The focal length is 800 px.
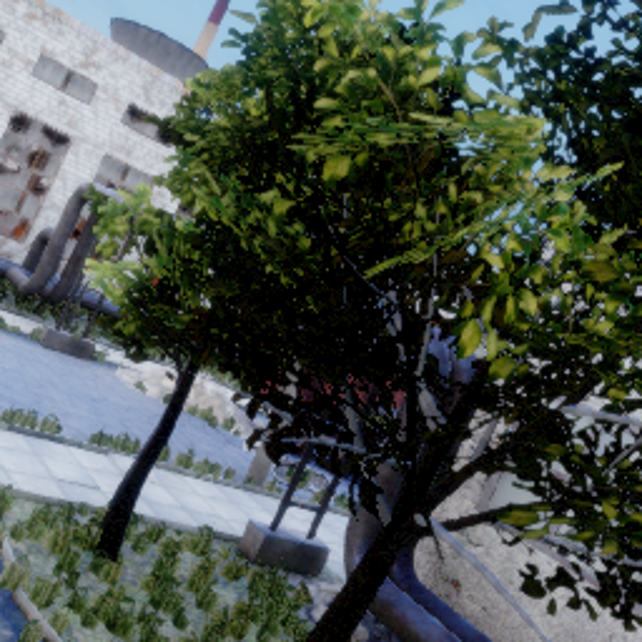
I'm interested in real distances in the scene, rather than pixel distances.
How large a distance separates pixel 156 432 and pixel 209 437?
11.4m

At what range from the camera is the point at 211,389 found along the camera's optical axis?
26420mm

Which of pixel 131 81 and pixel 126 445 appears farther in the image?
pixel 131 81

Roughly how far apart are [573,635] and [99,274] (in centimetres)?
917

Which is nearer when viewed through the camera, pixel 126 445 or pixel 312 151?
pixel 312 151

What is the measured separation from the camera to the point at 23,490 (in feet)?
42.3

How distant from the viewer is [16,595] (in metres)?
9.94

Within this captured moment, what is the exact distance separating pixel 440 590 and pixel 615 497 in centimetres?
902

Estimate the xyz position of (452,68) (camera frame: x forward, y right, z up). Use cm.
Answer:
(558, 89, 178)

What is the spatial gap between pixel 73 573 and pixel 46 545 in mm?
1012

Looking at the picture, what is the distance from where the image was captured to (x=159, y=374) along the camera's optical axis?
26377 mm

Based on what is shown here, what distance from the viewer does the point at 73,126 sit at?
108ft

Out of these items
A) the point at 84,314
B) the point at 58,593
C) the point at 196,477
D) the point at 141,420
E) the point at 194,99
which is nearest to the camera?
the point at 58,593

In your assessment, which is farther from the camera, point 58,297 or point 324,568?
point 58,297

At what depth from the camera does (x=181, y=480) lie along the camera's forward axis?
18220 mm

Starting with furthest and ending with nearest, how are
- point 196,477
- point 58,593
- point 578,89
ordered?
1. point 196,477
2. point 58,593
3. point 578,89

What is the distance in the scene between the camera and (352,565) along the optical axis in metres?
14.0

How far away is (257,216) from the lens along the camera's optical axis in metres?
7.59

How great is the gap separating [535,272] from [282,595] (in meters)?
9.84

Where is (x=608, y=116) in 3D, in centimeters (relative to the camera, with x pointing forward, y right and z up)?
(611, 208, 155)

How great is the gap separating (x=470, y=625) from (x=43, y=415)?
32.2 feet

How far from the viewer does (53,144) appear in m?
49.6

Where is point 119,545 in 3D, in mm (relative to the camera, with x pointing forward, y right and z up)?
(12407, -3145, -3354)
